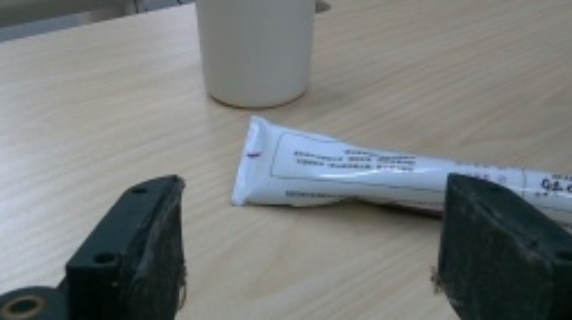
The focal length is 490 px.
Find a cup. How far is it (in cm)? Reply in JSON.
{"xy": [255, 10], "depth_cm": 26.7}
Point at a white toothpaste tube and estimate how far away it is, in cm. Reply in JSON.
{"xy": [409, 180], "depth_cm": 20.2}
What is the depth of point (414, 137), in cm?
27.6
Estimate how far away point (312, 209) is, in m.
0.225
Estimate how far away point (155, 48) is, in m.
0.396
